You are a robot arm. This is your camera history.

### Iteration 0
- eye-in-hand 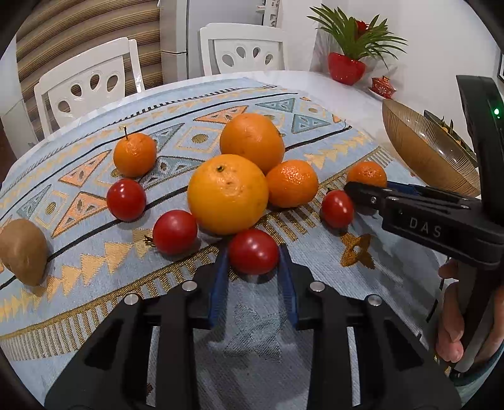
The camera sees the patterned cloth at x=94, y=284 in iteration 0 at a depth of 3.9 in.
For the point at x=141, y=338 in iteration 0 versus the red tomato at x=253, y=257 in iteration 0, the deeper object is the red tomato at x=253, y=257 in iteration 0.

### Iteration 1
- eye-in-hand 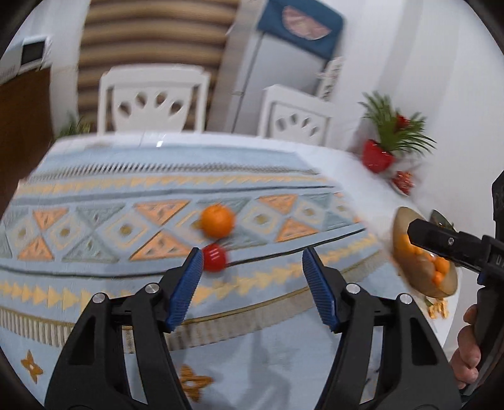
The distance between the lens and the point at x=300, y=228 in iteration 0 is 5.8 in.
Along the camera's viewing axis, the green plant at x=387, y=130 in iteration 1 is 23.9 in out.
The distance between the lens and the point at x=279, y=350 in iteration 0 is 3.6 in.
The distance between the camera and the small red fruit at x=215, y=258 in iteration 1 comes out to 8.1 in.
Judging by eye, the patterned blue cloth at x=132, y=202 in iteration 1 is 9.8 in from the camera.
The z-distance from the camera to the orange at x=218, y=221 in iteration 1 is 9.5 in.
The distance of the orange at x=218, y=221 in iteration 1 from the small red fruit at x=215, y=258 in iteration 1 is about 2.0 in.
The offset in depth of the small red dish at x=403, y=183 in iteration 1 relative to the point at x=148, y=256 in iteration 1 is 16.6 in.
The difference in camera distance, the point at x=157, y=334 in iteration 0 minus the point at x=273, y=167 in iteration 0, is -2.6 in.
